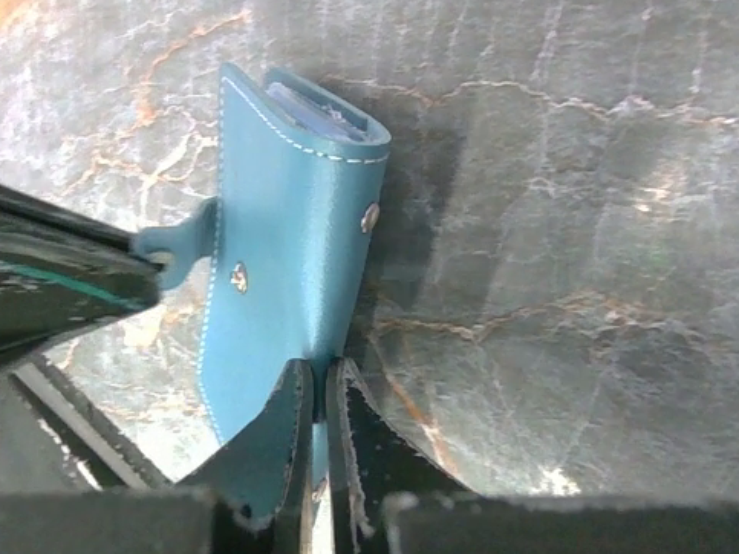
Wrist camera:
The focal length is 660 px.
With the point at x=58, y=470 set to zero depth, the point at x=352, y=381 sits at -200 millimeters.
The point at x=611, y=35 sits 133 millimeters from the camera.
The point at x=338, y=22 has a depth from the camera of 182 millimeters.
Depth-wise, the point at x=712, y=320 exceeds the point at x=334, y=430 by 22 millimeters.
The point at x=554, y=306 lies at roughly 143 millimeters from the camera.
